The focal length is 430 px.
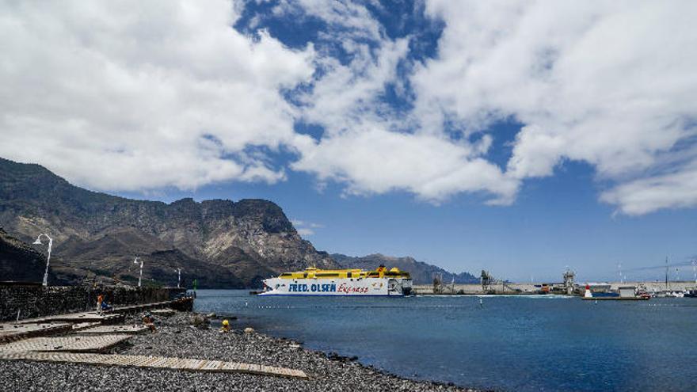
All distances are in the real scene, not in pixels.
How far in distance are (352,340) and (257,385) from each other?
34.9 m

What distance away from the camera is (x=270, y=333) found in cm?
5922

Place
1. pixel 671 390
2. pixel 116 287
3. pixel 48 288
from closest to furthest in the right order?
1. pixel 671 390
2. pixel 48 288
3. pixel 116 287

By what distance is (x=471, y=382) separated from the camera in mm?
30234

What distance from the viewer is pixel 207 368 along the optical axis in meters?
20.0

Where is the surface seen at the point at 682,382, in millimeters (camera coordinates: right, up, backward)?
(24047, -13464, -31203)

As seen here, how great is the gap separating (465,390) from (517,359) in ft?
56.1

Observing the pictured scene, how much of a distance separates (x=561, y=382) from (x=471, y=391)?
986 centimetres

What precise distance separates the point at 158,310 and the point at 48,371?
53.6 metres

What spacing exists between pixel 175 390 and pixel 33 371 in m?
5.74

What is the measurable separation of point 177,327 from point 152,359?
1100 inches

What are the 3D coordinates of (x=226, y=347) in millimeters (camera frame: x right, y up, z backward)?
(-9639, -11993, -34344)

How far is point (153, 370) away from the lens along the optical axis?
18.9m

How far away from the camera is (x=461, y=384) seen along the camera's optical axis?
2925 centimetres

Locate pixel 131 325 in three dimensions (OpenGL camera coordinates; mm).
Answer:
(-19668, -11750, -39188)

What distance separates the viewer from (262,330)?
6209cm

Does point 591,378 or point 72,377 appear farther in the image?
point 591,378

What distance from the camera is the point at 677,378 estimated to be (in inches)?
1277

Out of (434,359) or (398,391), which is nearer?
(398,391)

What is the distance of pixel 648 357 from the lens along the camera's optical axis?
138 feet

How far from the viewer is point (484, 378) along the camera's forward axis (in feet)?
103

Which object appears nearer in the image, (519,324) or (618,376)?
(618,376)

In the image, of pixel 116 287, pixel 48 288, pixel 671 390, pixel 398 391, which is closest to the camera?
pixel 398 391
